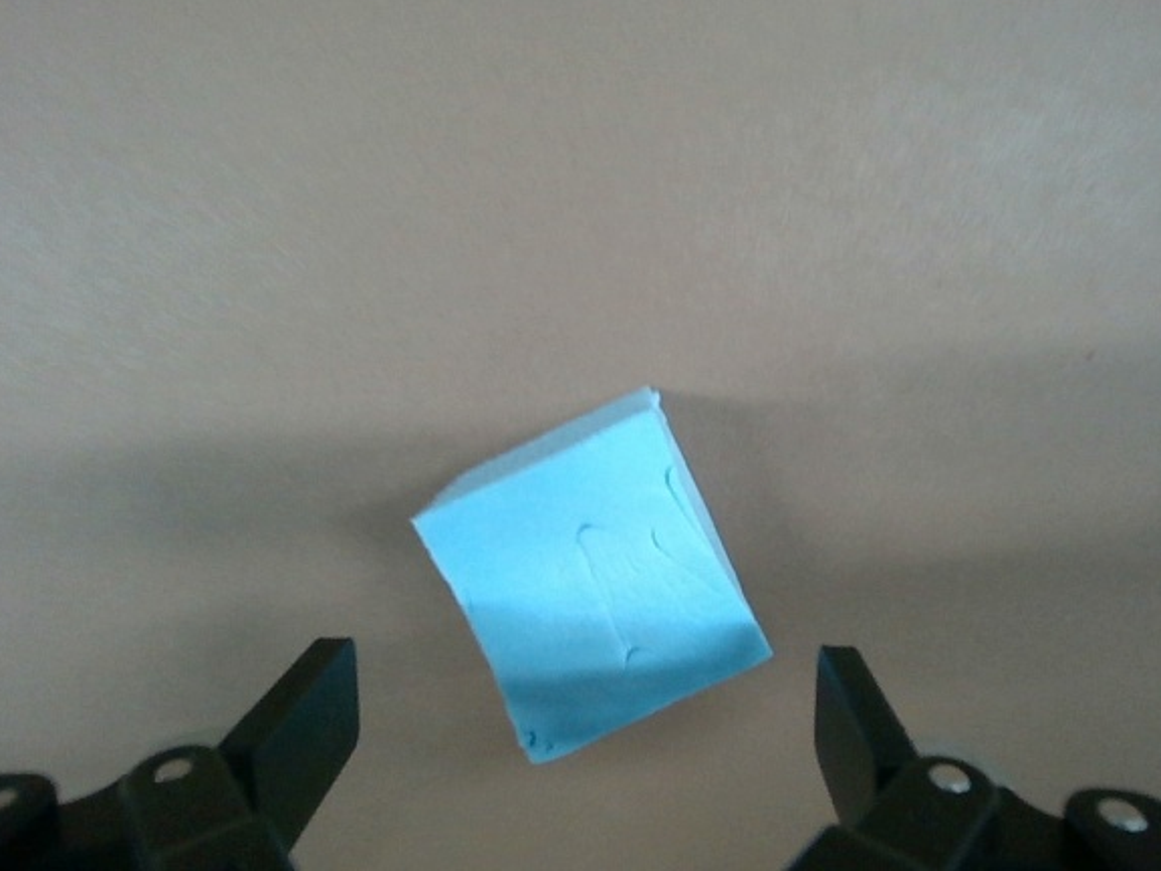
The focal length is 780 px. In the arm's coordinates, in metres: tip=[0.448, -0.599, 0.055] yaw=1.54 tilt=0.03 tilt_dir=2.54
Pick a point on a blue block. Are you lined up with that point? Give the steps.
Blue block: pixel (591, 579)
Going straight down, the gripper lands at: (588, 691)
Gap right in the picture ≈ 0.001 m
Gap up in the picture ≈ 0.024 m
Picture right, in the arm's axes = (cos(yaw), sin(yaw)) = (cos(1.54), sin(1.54)) = (0.031, 1.000)
Picture up, in the arm's axes = (-sin(yaw), cos(yaw)) = (-1.000, 0.031)
Move = gap right × picture right + gap up × picture up = 0.001 × (0.031, 1.000) + 0.024 × (-1.000, 0.031) = (-0.024, 0.002) m
New position = tip + move = (0.448, -0.599) + (-0.024, 0.002) = (0.424, -0.597) m
Length of the move = √((-0.024)² + 0.002²) = 0.024 m
Lined up (within 0.02 m)? 0.024 ≥ 0.02, so no
